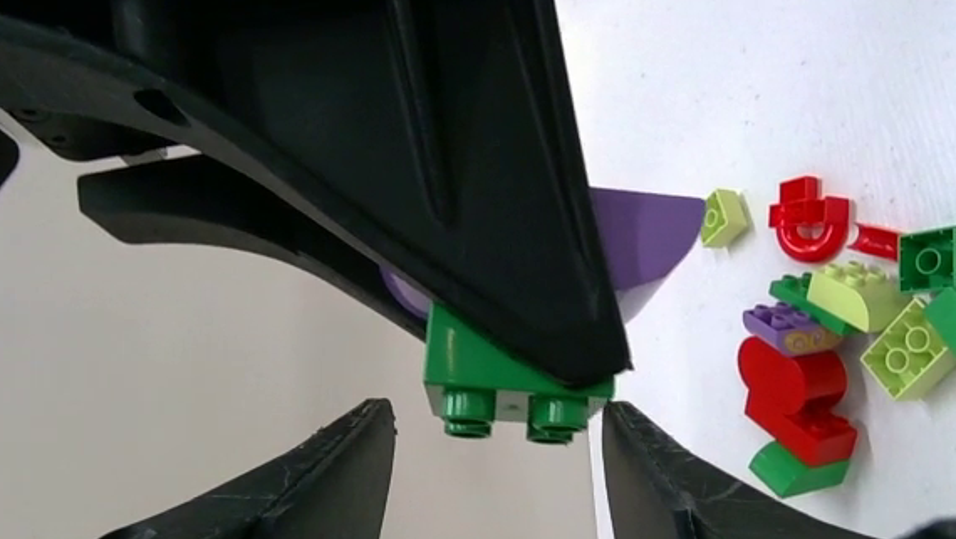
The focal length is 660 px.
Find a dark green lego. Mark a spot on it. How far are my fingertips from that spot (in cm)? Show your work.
Where the fingertips would meet: pixel (492, 415), depth ~ 14.9 cm
Dark green lego: pixel (477, 385), depth ~ 10.6 cm
Forward = object depth - fingertip depth = 10.6 - 14.9 = -4.3 cm
Right of the fingertips ~ -0.1 cm
Down from the fingertips ~ -0.9 cm
Straight-line distance = sqrt(forward**2 + right**2 + down**2) = sqrt((-4.3)**2 + (-0.1)**2 + (-0.9)**2) = 4.4 cm
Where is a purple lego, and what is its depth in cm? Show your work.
Pixel: (779, 324)
Opposite edges: (753, 307), (821, 350)
Span in pixels = sqrt((821 - 753)**2 + (350 - 307)**2) = 80 px
Physical span ~ 4.8 cm
Distance from the camera = focal length * physical span / span in pixels = 660 * 4.8 / 80 = 39.6 cm
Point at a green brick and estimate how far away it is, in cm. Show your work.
Pixel: (775, 464)
Opposite edges: (752, 463), (838, 485)
Span in pixels = sqrt((838 - 752)**2 + (485 - 463)**2) = 89 px
Physical span ~ 5.3 cm
Distance from the camera = focal length * physical span / span in pixels = 660 * 5.3 / 89 = 39.3 cm
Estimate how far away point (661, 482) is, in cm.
9.4
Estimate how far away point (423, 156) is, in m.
0.104
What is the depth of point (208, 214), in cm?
14.6
